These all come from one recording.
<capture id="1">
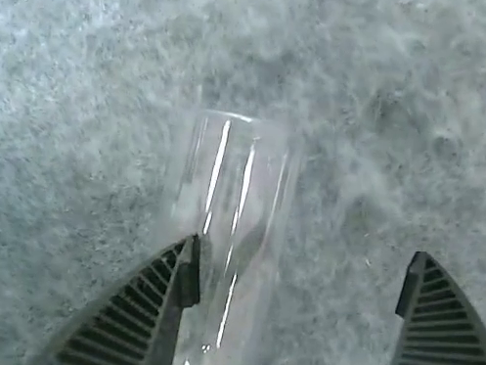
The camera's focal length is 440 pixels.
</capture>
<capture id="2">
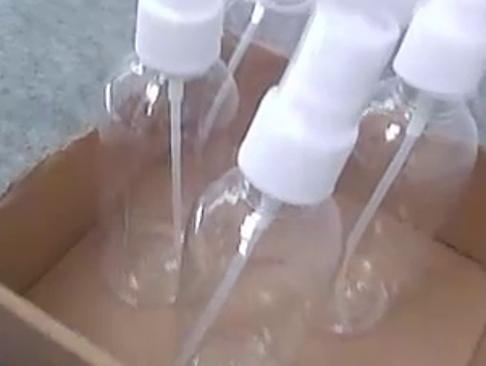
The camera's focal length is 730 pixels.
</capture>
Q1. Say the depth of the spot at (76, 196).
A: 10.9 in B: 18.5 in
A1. A

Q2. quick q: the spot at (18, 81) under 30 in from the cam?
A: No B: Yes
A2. B

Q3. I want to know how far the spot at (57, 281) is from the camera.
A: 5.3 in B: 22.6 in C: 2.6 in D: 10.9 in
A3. D

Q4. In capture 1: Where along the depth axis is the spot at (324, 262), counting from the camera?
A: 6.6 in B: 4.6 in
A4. A

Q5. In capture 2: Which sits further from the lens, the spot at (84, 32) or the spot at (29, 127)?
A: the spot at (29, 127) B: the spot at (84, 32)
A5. B

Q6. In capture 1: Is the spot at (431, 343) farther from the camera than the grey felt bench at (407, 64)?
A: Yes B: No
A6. B

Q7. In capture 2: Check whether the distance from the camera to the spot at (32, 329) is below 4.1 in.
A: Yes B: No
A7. B

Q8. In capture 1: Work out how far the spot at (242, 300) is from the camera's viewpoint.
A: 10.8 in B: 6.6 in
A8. B

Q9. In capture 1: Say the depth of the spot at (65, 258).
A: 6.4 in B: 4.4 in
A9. A

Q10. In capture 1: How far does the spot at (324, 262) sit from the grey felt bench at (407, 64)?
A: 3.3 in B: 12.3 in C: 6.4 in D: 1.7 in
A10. A

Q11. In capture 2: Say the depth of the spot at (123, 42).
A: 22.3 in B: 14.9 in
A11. B

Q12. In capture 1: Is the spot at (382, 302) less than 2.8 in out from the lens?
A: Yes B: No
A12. B

